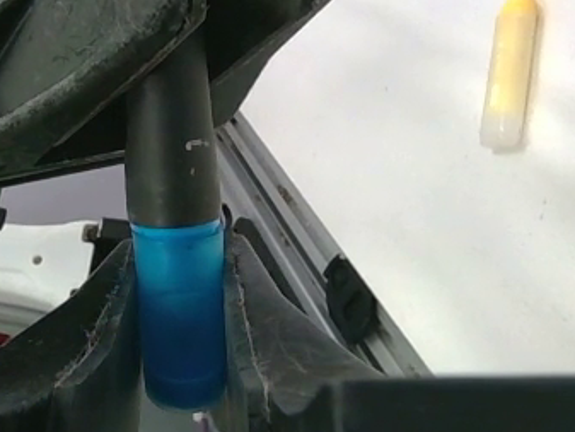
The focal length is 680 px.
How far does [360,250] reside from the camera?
1.525ft

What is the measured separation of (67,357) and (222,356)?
41mm

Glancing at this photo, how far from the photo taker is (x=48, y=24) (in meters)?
0.111

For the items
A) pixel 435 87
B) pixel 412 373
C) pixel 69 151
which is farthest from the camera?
pixel 435 87

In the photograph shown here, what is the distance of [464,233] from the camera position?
392 millimetres

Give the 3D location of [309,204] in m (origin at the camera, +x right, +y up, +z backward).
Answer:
(0.016, 0.010, -0.532)

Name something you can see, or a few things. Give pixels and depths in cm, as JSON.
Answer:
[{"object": "blue pen cap", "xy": [180, 306], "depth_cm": 11.5}, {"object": "barrel", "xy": [173, 152], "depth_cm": 11.2}]

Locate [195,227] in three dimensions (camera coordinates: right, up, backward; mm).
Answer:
(-16, -2, -114)

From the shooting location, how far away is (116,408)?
0.090 metres

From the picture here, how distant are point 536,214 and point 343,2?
0.934 ft

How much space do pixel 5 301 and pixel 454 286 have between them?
0.283 metres

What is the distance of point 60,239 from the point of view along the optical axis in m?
0.441

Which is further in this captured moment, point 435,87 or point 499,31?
point 435,87

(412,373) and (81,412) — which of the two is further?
(412,373)

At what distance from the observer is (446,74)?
437mm

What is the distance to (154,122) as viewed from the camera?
11.1 cm

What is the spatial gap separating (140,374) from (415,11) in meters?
0.415

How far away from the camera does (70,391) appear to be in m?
0.068
